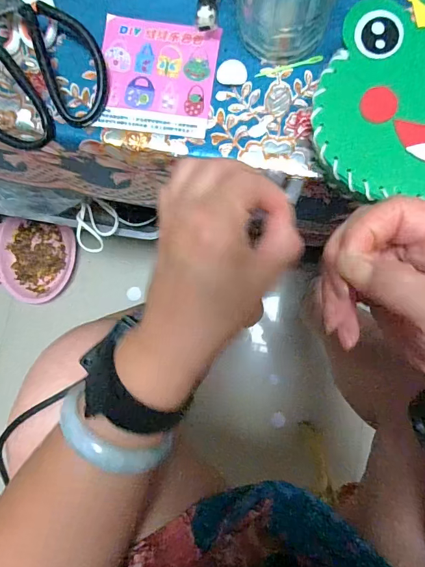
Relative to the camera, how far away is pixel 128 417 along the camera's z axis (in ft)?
0.708

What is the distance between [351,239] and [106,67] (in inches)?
9.67

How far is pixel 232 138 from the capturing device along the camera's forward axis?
0.996 ft

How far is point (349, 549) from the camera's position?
0.344 metres

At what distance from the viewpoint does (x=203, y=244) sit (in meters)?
0.183

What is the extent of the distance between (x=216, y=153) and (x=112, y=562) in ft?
0.961

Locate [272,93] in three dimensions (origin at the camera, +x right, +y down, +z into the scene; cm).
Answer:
(4.8, -15.0, 30.5)

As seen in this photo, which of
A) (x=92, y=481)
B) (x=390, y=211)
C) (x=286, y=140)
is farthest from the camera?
(x=286, y=140)

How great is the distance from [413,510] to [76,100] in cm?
41.9

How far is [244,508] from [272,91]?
368mm

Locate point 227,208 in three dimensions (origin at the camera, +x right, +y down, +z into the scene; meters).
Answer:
(0.007, -0.036, 0.187)

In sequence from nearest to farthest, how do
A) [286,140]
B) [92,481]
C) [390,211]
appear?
[390,211] → [92,481] → [286,140]

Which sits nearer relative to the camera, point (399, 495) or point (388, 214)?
point (388, 214)

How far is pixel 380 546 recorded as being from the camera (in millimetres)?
324

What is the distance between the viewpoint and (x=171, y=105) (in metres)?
0.307

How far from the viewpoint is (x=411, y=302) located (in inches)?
6.88

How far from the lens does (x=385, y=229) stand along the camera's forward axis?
19.1cm

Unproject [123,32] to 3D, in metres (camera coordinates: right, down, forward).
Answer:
(-0.072, -0.203, 0.313)

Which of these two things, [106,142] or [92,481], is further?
[106,142]

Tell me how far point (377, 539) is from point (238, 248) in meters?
0.299

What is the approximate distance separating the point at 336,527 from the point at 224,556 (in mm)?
108

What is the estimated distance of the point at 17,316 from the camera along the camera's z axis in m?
0.869
